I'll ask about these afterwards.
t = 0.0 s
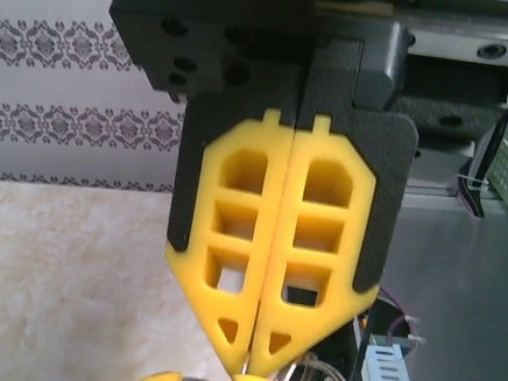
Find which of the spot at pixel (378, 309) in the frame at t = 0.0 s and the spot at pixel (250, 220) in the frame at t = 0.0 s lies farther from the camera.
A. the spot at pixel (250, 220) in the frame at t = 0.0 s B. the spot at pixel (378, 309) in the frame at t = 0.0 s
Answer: B. the spot at pixel (378, 309) in the frame at t = 0.0 s
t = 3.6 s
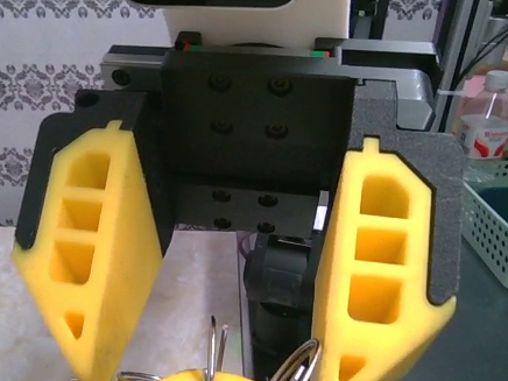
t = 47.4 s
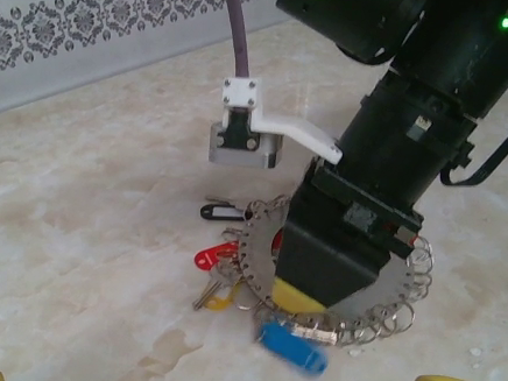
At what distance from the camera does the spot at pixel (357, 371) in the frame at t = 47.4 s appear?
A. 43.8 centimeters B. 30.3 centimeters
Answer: B. 30.3 centimeters
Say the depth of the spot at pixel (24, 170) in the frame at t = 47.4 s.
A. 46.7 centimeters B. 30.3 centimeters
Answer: A. 46.7 centimeters
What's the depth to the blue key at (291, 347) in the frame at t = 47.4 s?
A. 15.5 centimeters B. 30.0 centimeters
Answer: B. 30.0 centimeters
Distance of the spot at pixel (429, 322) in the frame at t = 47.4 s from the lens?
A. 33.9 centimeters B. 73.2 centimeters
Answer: A. 33.9 centimeters
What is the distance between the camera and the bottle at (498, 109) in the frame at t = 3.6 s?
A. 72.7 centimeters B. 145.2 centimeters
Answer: A. 72.7 centimeters
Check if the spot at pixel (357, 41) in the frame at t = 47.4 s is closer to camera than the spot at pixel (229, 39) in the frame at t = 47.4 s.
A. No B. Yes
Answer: B. Yes
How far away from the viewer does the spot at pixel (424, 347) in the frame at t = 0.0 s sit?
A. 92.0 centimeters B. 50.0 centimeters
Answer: B. 50.0 centimeters
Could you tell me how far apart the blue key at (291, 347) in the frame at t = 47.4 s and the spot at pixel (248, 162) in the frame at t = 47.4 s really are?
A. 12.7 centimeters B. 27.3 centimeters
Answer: A. 12.7 centimeters
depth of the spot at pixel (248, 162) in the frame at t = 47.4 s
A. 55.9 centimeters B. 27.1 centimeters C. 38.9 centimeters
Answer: B. 27.1 centimeters
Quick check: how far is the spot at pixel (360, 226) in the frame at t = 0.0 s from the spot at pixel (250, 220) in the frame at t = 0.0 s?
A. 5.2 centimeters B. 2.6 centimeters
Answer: B. 2.6 centimeters
